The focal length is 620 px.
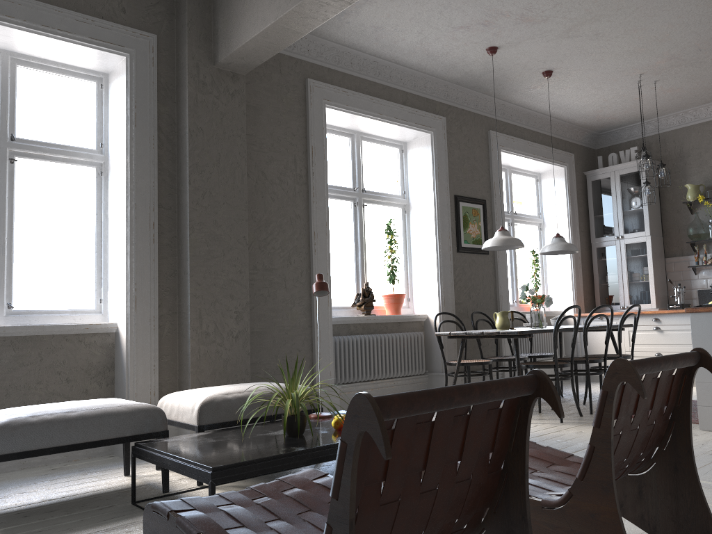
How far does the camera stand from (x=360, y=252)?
6.09 m

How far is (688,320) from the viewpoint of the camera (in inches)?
268

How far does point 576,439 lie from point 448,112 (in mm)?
3796

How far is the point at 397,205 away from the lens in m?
6.52

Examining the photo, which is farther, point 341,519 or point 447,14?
point 447,14

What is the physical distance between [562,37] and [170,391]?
4409mm

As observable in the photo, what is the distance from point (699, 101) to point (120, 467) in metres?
7.17

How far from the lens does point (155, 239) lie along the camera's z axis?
4.32 metres

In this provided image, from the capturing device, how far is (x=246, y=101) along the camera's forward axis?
16.3ft

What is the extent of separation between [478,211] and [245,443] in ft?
14.7

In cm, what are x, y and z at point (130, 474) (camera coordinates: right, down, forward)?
(-148, 122, 361)

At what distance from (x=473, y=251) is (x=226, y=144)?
3059 millimetres

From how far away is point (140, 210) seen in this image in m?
4.28

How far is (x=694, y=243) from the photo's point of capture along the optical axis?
7.48 m

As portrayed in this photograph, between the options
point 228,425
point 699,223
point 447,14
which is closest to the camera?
point 228,425

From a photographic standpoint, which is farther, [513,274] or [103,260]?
[513,274]

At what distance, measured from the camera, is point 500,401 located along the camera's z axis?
4.32 ft

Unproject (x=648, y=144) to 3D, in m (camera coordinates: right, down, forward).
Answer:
(3.49, -1.60, 8.09)

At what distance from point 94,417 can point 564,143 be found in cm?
682

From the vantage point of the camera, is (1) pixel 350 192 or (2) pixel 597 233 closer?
(1) pixel 350 192

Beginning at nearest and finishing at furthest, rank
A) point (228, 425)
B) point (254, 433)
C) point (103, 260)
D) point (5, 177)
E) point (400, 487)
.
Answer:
point (400, 487) → point (254, 433) → point (228, 425) → point (5, 177) → point (103, 260)

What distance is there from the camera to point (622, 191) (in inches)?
312

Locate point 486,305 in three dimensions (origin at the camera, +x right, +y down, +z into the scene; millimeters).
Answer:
(1134, 422, 6732)
